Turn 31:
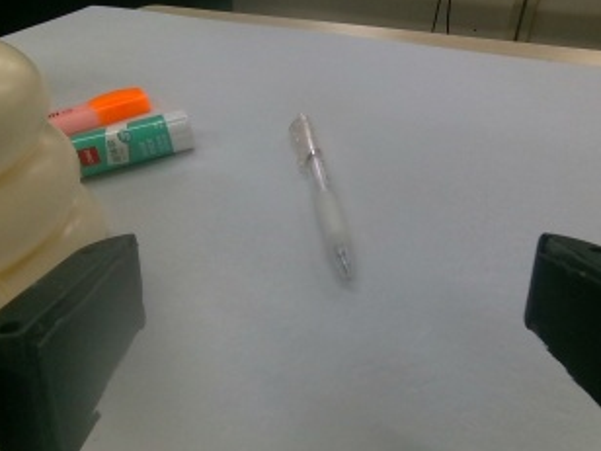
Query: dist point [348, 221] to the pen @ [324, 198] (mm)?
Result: about 18 mm
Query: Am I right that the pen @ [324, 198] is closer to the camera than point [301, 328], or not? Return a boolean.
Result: false
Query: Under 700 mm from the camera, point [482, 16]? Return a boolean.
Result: false
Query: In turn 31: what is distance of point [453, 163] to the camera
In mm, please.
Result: about 244 mm
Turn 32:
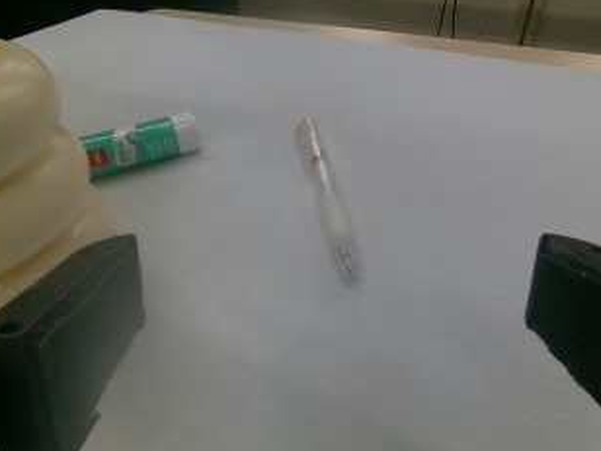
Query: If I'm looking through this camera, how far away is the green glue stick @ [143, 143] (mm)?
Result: about 258 mm
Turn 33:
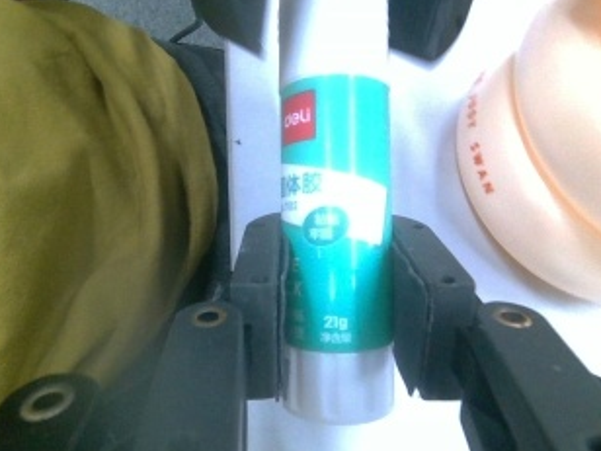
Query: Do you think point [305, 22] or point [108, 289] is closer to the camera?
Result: point [305, 22]
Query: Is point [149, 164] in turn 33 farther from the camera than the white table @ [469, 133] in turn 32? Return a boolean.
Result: false
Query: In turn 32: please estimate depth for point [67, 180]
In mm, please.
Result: about 164 mm
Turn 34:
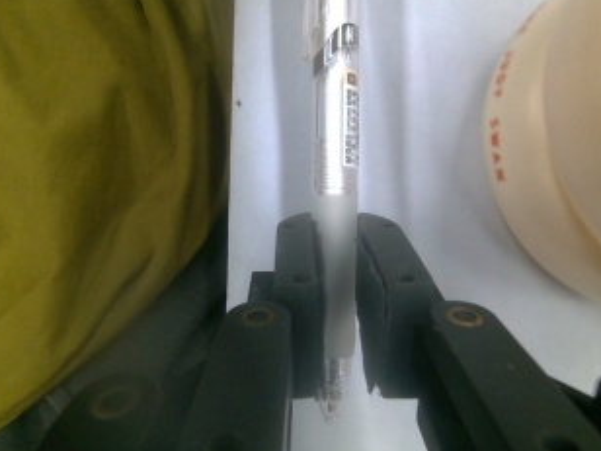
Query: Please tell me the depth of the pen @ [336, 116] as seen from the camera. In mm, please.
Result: about 84 mm
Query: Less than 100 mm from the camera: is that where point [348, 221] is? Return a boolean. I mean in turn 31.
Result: false
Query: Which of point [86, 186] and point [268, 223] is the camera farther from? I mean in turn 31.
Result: point [86, 186]
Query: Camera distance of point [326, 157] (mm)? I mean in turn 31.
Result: about 258 mm
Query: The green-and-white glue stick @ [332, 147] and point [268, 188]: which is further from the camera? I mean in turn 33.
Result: point [268, 188]
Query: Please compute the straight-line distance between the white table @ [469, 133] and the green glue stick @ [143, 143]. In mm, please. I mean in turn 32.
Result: about 205 mm
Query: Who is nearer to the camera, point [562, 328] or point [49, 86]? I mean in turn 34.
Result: point [562, 328]
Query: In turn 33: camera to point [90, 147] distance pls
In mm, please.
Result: about 200 mm
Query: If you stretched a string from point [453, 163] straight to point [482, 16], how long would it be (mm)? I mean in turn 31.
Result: about 1321 mm
